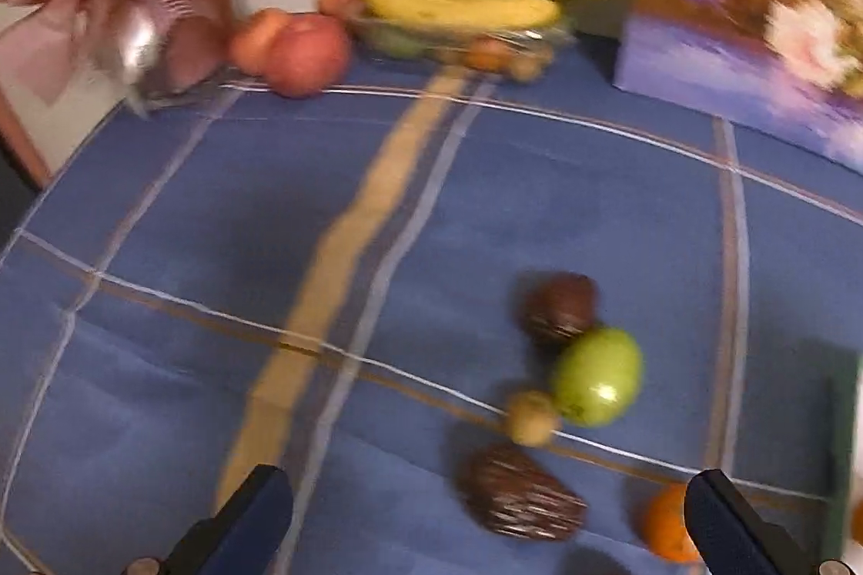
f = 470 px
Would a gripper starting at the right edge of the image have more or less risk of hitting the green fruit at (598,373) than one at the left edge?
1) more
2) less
1) more
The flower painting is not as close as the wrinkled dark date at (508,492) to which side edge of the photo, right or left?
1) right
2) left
2) left
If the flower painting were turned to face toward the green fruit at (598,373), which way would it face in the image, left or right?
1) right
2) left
2) left
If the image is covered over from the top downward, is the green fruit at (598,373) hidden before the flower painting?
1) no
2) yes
1) no
